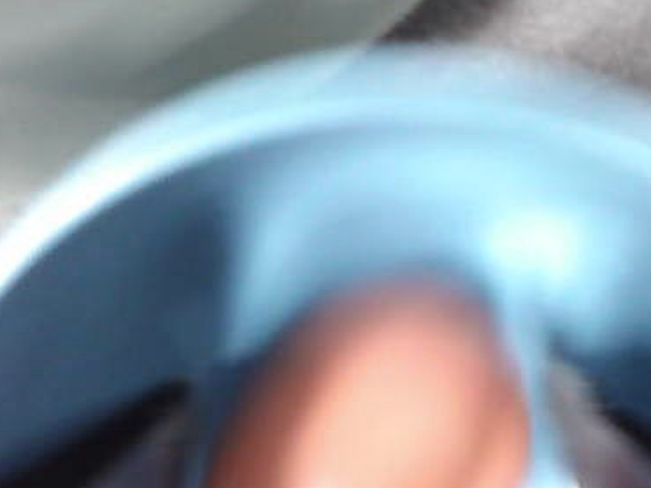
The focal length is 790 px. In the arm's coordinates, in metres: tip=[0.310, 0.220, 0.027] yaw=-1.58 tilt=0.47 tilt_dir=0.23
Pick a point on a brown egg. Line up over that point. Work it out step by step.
Brown egg: at (369, 467)
Going straight down, the gripper lands at: (379, 397)
Gap right in the image ~ 0.001 m
Gap up in the image ~ -0.007 m
Image right, in the arm's axes = (cos(yaw), sin(yaw)) = (cos(-1.58), sin(-1.58)) = (-0.009, -1.000)
Image up, in the arm's axes = (-sin(yaw), cos(yaw)) = (1.000, -0.009)
Move = gap right * image right + gap up * image up = 0.001 * (-0.009, -1.000) + (-0.007) * (1.000, -0.009) = (-0.007, -0.001) m
Target = tip + move = (0.310, 0.220) + (-0.007, -0.001) = (0.303, 0.219) m
Length of the move = sqrt((-0.007)**2 + (-0.001)**2) = 0.007 m
Lined up to begin with (within 0.02 m)? 0.007 < 0.02, so yes
